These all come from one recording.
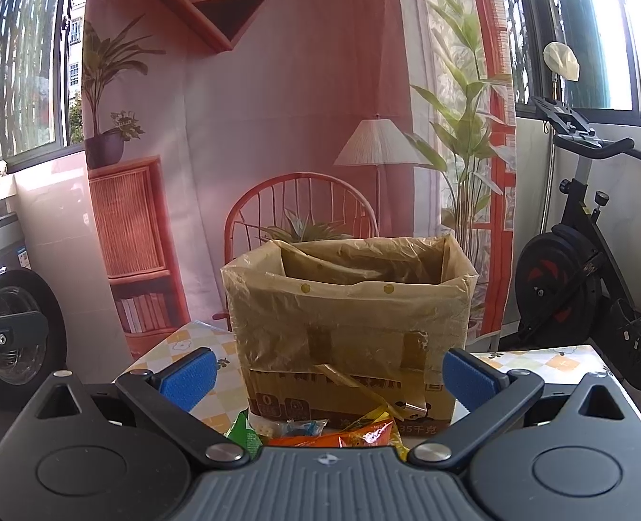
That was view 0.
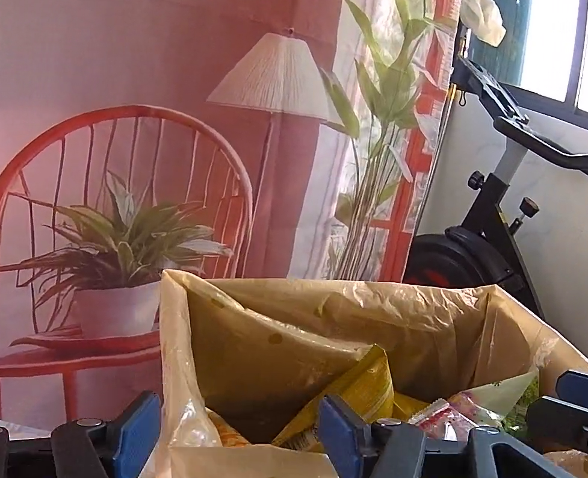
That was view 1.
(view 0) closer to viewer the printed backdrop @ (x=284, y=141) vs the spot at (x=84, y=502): The spot at (x=84, y=502).
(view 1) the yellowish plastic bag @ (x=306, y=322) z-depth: 0.346 metres.
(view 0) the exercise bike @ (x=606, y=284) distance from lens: 0.889 metres.
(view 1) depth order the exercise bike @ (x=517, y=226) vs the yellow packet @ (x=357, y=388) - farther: The exercise bike.
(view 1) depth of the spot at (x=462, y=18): 1.417 metres.
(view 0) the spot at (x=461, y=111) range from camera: 0.893 metres.
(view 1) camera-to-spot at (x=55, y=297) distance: 0.532 metres.
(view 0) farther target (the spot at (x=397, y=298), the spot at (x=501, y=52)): The spot at (x=501, y=52).
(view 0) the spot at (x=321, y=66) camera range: 0.780 metres.
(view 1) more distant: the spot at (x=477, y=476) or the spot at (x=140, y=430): The spot at (x=140, y=430).
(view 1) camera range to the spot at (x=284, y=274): 0.824 metres.
